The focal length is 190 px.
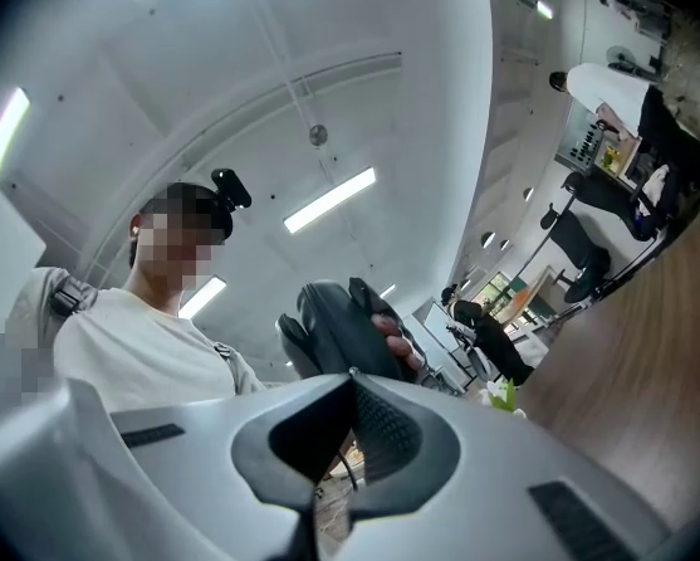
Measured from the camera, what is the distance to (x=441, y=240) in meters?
3.685

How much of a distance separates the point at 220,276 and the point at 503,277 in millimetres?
8944

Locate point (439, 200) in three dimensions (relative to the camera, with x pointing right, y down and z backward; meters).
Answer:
(1.552, -1.398, -2.973)

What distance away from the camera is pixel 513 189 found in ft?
16.092

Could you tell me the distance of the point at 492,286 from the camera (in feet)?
21.158

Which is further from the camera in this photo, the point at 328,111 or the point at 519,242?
the point at 519,242

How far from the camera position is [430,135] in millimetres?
2183

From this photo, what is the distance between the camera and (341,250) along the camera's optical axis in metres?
3.940

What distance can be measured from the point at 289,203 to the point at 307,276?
1.675 meters

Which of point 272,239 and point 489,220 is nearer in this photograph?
point 272,239

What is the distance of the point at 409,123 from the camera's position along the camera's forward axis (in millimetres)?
2307

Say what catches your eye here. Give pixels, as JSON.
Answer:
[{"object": "case", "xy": [332, 330]}]

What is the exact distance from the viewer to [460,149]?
196.4cm

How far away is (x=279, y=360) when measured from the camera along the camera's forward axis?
5727 millimetres

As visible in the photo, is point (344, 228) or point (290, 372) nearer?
point (344, 228)

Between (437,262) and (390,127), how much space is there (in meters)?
3.101

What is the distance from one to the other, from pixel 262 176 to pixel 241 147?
448 mm

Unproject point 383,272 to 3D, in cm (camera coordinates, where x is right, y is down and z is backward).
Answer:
(99.7, -24.2, -550.2)
